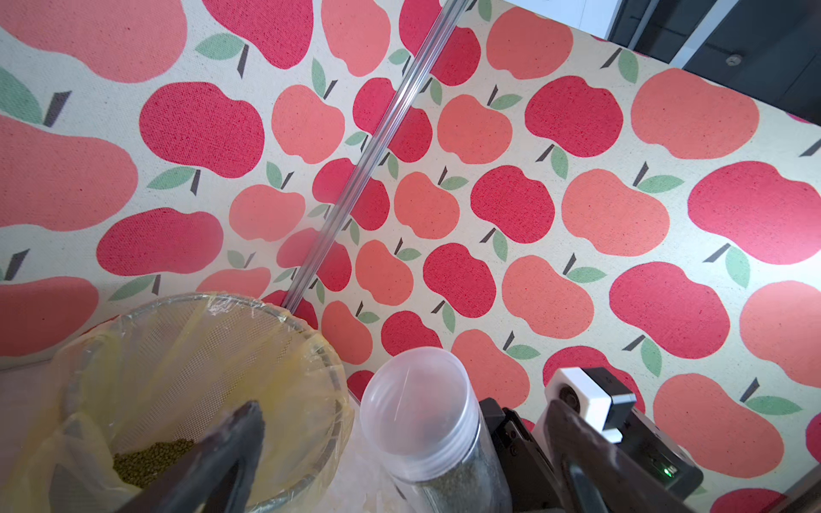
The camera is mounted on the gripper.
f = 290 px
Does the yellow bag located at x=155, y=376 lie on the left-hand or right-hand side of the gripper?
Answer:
Left.
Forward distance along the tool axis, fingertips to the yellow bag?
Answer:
171 millimetres.
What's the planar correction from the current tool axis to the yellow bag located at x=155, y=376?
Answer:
Left: 286 millimetres / down: 181 millimetres.
